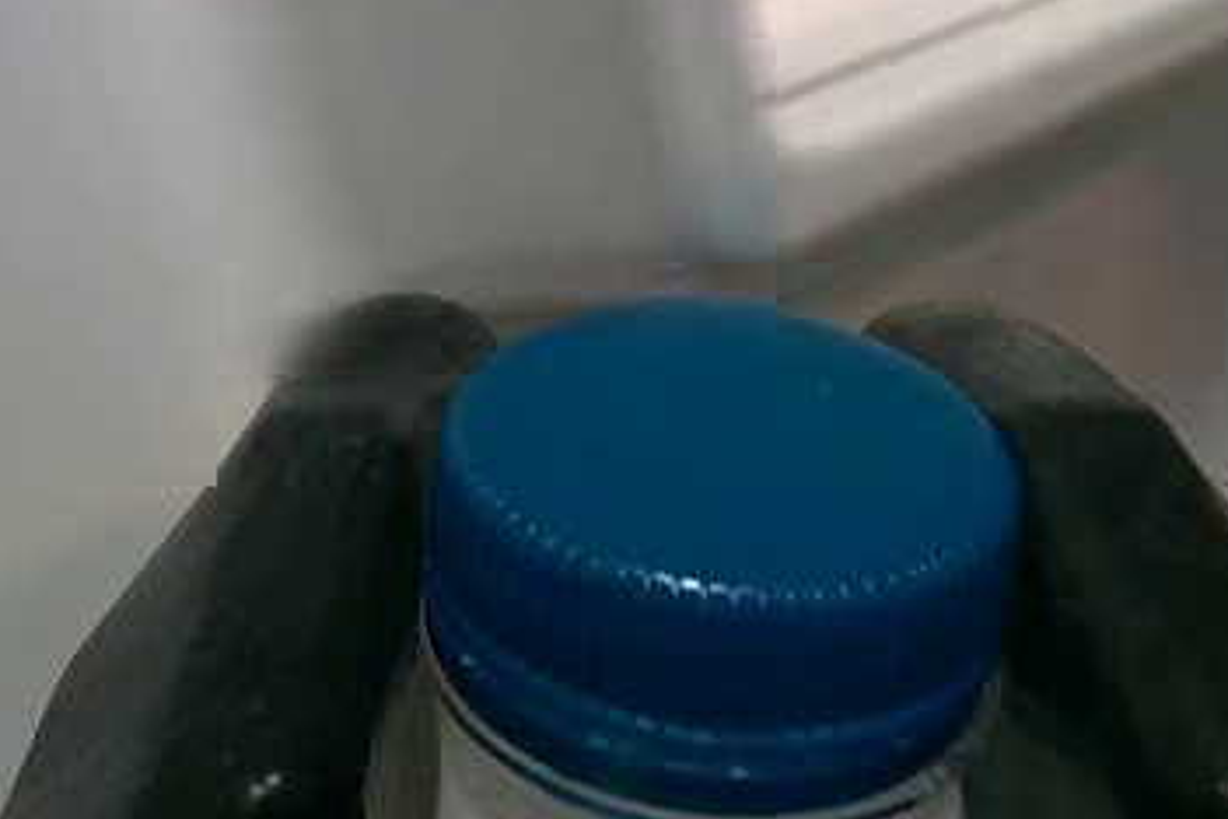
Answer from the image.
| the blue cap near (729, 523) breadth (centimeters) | 2.7 |
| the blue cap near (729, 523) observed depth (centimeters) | 6.5 |
